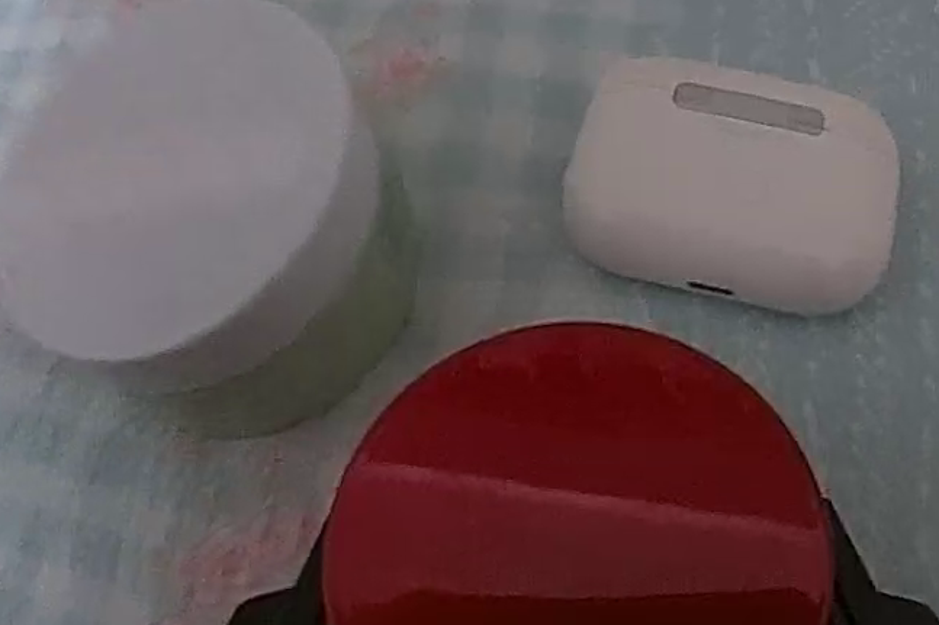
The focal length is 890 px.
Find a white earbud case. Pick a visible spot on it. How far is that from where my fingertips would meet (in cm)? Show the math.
Where the fingertips would meet: pixel (583, 546), depth ≈ 12.9 cm
White earbud case: pixel (729, 205), depth ≈ 14.4 cm
Forward = object depth - fingertip depth = 14.4 - 12.9 = 1.5 cm
Right of the fingertips ≈ 2.4 cm
Down from the fingertips ≈ -5.2 cm
Straight-line distance = sqrt(forward^2 + right^2 + down^2) = sqrt(1.5^2 + 2.4^2 + (-5.2)^2) = 5.9 cm
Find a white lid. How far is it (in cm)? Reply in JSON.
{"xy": [206, 209], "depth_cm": 12.2}
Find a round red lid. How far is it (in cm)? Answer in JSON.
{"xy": [576, 566], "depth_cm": 7.7}
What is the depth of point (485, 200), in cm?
16.1
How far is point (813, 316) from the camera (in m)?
0.148
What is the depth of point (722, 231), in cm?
14.3
